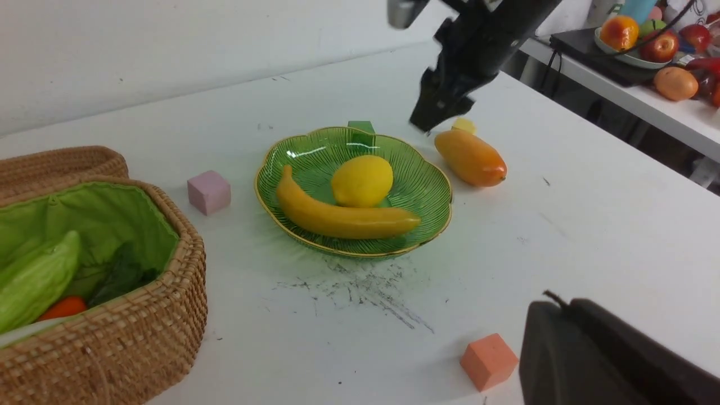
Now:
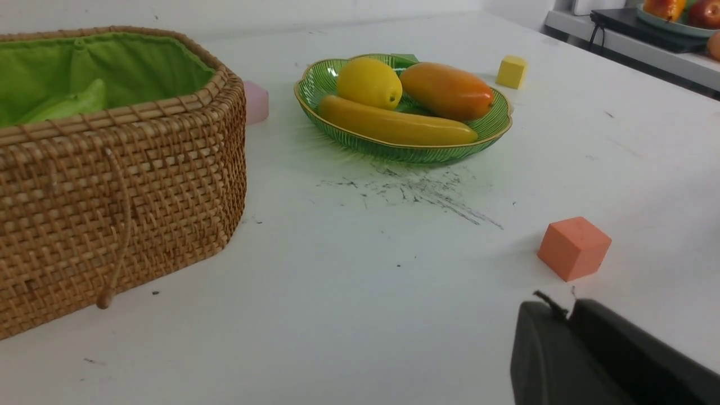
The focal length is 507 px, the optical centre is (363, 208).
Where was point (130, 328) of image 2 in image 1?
out of view
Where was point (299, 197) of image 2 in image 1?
[256, 302]
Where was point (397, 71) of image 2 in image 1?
[353, 147]
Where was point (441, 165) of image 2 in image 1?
[387, 256]
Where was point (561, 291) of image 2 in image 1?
[474, 401]
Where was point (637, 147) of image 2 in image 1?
[565, 224]
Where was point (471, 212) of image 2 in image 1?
[408, 312]
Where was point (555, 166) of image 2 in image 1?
[488, 253]
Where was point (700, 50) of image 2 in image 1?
[647, 84]
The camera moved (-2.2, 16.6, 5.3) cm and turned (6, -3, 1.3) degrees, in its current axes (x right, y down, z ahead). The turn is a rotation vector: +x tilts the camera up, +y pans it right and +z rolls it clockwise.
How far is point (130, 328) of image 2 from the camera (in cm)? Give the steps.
Match in image 1: out of view, so can't triangulate
Estimated depth ≈ 32.2 cm
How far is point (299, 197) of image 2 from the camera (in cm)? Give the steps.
Match in image 1: (256, 302)
Lens distortion: small
Corrected for the turn = (256, 302) rotated by (-6, 3, -1.3) degrees = (284, 359)
Shift in y = 359 - 197 = 162 px
Pixels from centre = 359 - 208 = 151 px
Depth = (focal length * move down - pixels from centre * move ahead) / shift = (507 * 16.6 - 151 * 5.3) / 162 = (8416.2 - 800.3) / 162 = 7615.9 / 162 = 47.0 cm
